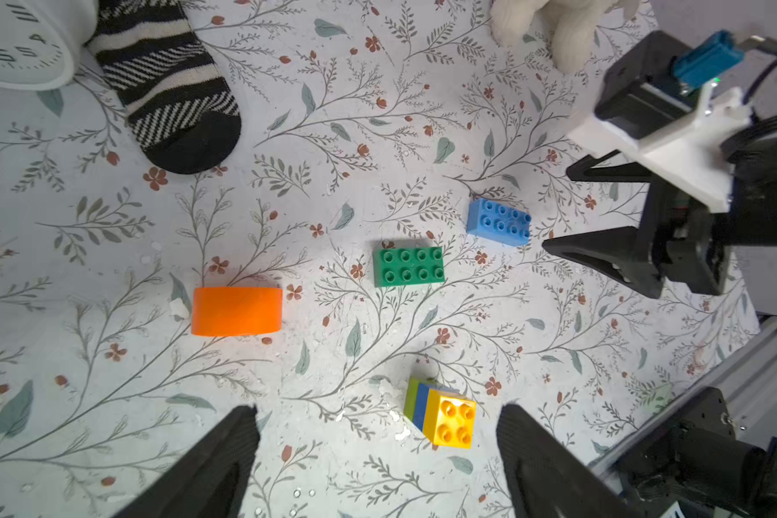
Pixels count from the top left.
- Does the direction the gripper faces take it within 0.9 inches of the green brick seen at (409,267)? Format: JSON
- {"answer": false}
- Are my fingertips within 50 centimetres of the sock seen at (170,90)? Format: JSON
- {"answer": true}
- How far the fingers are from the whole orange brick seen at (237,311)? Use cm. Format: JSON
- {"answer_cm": 15}
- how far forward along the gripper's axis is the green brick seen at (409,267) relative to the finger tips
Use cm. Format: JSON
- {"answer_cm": 17}
